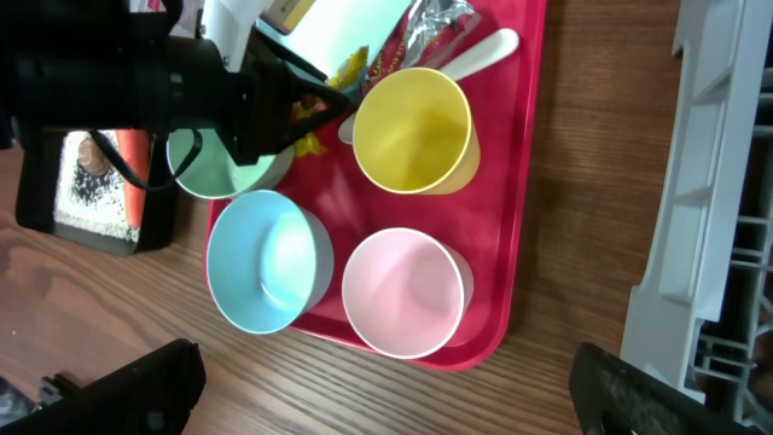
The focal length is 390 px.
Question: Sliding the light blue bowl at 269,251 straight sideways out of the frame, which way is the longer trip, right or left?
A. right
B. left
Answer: A.

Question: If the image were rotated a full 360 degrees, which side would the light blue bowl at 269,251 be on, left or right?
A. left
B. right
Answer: A.

